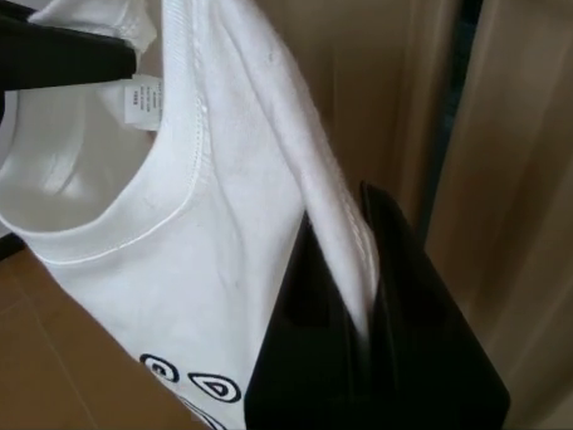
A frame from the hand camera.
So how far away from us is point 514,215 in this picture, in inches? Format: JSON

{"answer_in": 29.7}

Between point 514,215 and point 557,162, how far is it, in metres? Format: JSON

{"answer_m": 0.207}

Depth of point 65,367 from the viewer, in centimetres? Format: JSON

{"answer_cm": 136.5}

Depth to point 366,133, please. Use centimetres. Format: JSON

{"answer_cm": 89.9}

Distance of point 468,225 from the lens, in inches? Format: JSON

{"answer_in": 31.6}

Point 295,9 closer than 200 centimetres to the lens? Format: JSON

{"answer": true}

